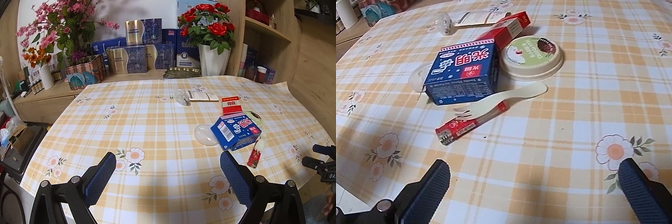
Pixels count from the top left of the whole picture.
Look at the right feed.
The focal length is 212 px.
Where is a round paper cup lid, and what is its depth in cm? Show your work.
Pixel: (533, 58)
Edges: (500, 58), (563, 58)
Apparent size = 563 − 500 = 63 px
True size ≈ 8.5 cm
Depth = focal length × true size / apparent size = 212 × 8.5 / 63 = 28.6 cm
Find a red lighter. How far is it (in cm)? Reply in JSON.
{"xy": [458, 128], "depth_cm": 21.2}
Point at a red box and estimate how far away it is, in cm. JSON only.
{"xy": [506, 29], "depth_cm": 29.0}
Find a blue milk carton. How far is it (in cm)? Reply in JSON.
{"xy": [464, 74], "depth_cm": 22.4}
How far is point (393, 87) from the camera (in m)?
0.292
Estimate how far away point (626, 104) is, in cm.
22.6
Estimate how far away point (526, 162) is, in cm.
19.2
